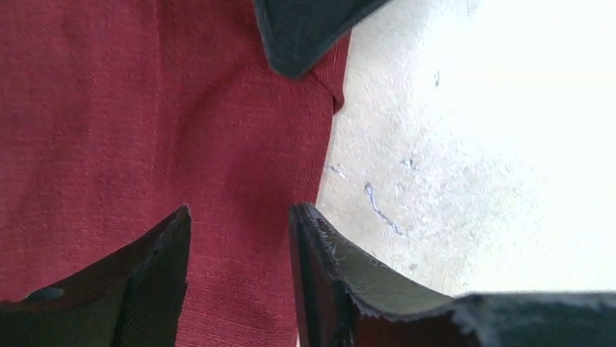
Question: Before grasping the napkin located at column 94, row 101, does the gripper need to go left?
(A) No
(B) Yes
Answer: B

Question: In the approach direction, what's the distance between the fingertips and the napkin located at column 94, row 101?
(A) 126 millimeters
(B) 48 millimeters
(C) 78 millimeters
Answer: B

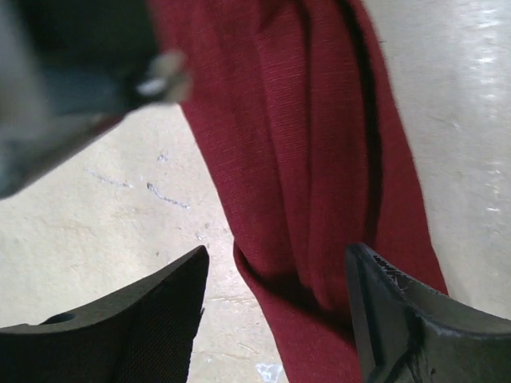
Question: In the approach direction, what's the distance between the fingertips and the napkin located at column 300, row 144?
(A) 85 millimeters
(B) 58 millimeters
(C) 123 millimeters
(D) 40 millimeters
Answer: B

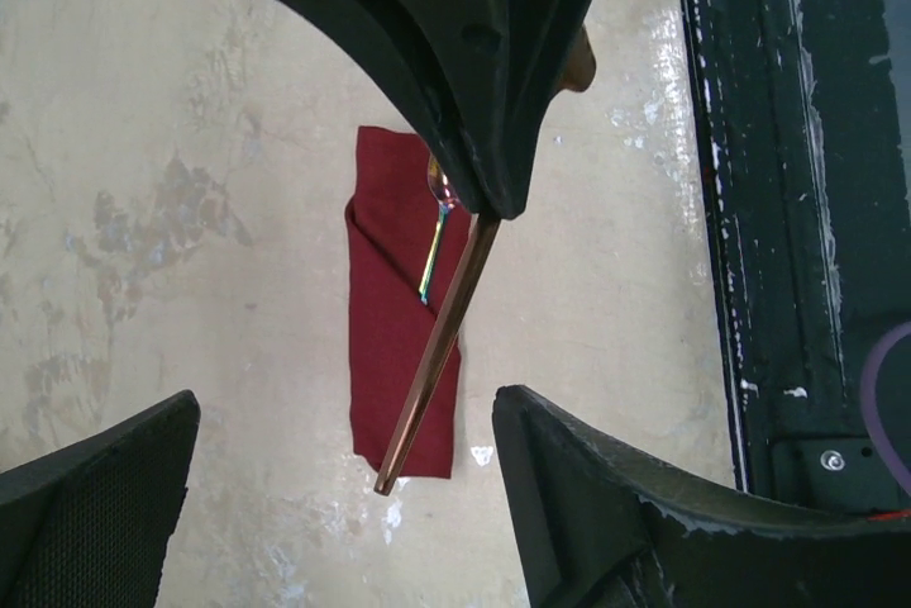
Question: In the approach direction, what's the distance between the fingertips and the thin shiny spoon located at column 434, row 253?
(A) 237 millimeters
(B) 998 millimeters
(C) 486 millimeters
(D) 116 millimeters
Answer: A

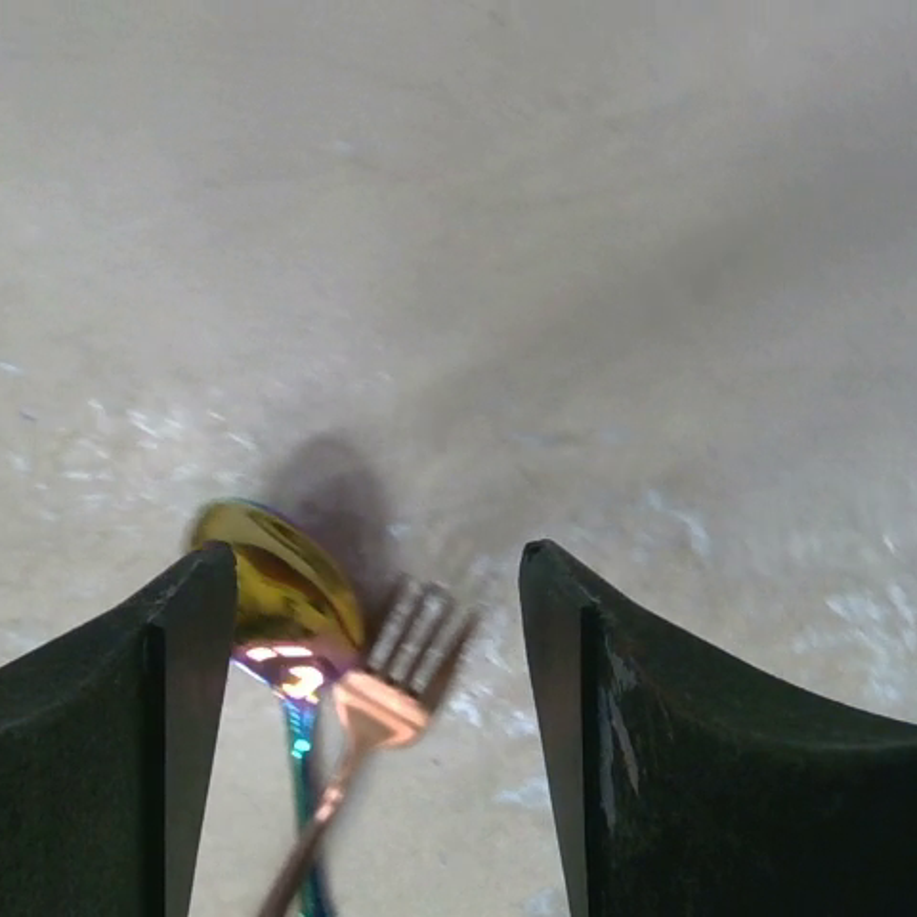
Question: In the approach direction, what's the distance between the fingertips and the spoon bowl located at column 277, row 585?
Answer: 16 millimeters

